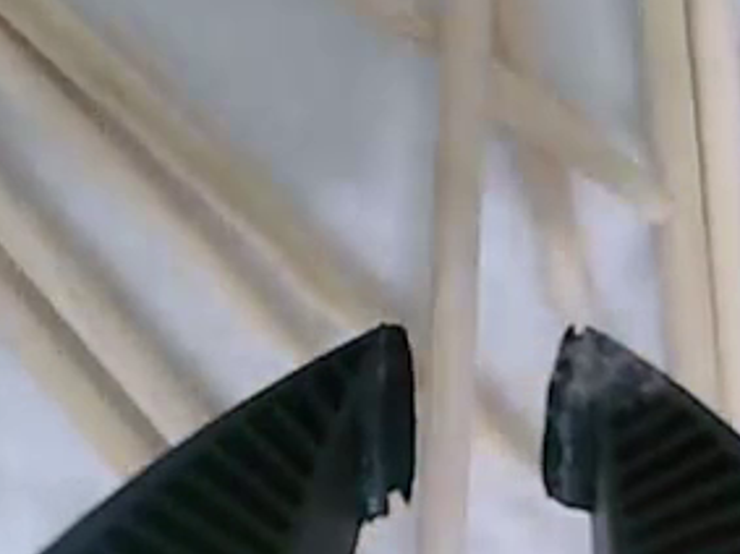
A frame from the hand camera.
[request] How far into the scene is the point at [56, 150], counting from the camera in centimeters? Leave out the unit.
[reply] 14.8
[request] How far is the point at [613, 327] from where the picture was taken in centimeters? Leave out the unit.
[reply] 15.8
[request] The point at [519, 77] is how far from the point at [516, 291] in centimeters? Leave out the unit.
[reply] 2.9
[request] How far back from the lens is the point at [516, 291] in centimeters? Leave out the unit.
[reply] 15.6
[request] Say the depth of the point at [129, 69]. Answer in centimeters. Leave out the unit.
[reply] 14.6
